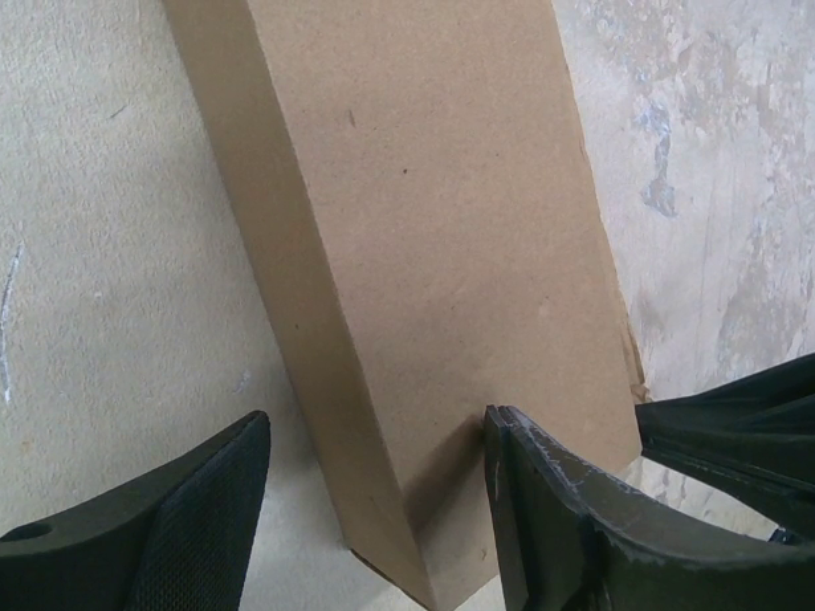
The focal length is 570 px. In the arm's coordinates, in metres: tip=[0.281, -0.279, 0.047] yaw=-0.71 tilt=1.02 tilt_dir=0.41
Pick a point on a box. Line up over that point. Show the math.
Box: at (387, 109)
Spot straight below the gripper: (384, 415)
Offset right in the image ≈ -0.010 m
Offset up in the image ≈ 0.072 m
Image right, in the arm's axes = (cos(yaw), sin(yaw)) = (cos(-0.71), sin(-0.71)) = (0.758, -0.652)
Image up, in the arm's axes = (-sin(yaw), cos(yaw)) = (0.652, 0.758)
Move = offset right × image right + offset up × image up = -0.010 × (0.758, -0.652) + 0.072 × (0.652, 0.758) = (0.039, 0.061) m
Goal = tip + move = (0.281, -0.279) + (0.039, 0.061) = (0.320, -0.218) m
Length of the move = √(0.039² + 0.061²) = 0.072 m
Already lined up (within 0.02 m)? 0.072 ≥ 0.02, so no
